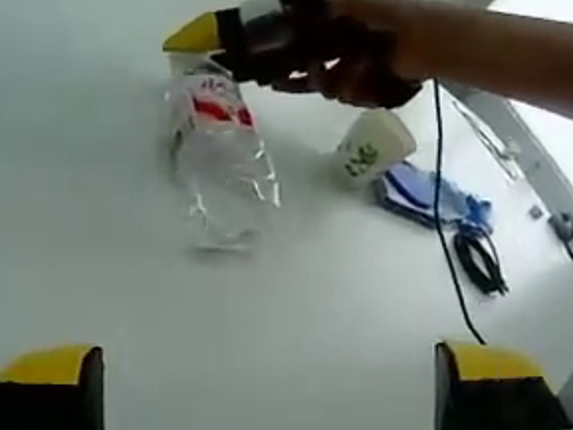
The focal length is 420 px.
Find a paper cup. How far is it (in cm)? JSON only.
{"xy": [379, 139], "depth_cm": 42.0}
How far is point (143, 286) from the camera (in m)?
0.214
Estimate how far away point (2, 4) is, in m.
0.280
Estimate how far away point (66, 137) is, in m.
0.245
